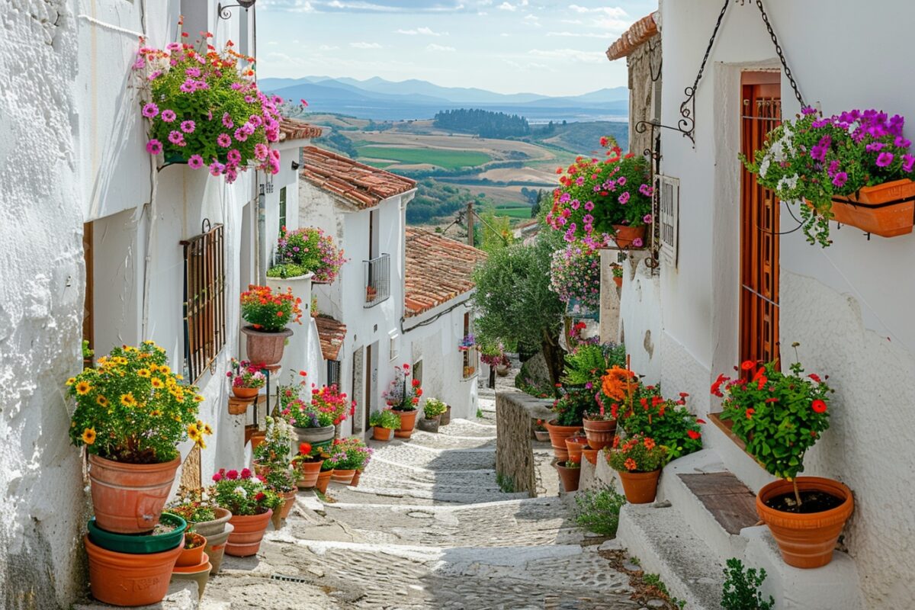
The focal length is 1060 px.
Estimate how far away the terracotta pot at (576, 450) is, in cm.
1108.6
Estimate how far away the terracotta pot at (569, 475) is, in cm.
1120.3
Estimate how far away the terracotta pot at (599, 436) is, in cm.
974.2
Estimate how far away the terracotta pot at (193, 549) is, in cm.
585.5
